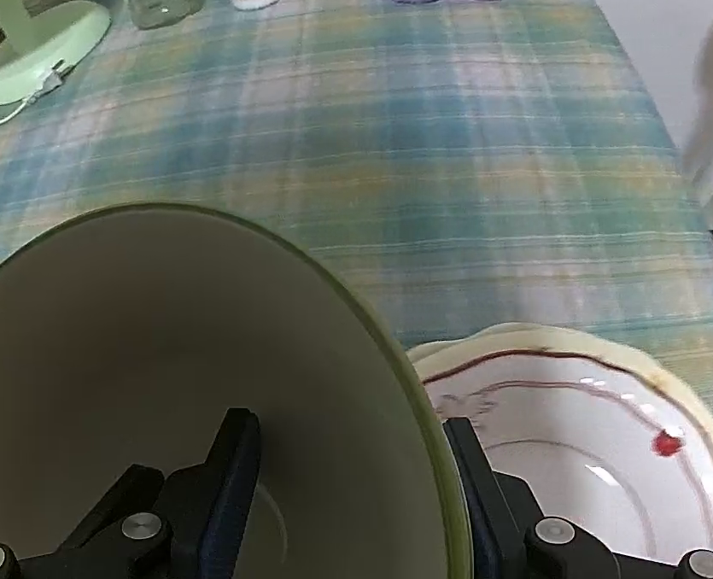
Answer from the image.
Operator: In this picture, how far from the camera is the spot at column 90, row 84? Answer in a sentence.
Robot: It's 17.0 inches away.
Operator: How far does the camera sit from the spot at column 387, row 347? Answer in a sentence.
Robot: The depth is 2.9 inches.
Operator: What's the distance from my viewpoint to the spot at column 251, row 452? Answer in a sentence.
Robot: That's 4.2 inches.
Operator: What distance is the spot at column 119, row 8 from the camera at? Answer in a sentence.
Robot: I'd say 19.7 inches.
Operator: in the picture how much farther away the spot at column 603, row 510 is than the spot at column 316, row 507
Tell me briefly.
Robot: Around 3.1 inches, I think.
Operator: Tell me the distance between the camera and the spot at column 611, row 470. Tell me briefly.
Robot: Close to 7.8 inches.
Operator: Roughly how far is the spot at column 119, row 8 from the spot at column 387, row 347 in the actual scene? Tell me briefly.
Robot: 23.9 inches
